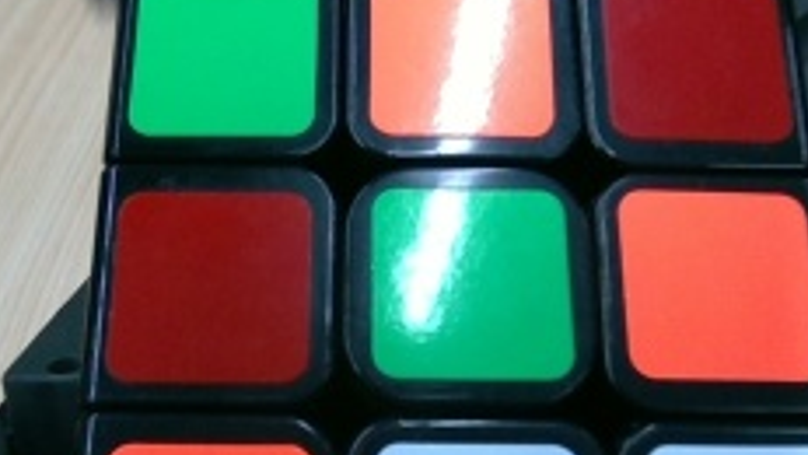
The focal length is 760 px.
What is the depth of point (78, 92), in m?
0.31
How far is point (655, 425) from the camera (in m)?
0.07
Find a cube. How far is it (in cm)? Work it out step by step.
Pixel: (470, 327)
Opposite edges: (351, 288), (585, 288)
Span in pixels = 585 - 351 = 234 px
True span ≈ 2.2 cm
Depth = focal length · true span / span in pixels = 760 · 2.2 / 234 = 7.1 cm
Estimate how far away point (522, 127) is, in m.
0.07
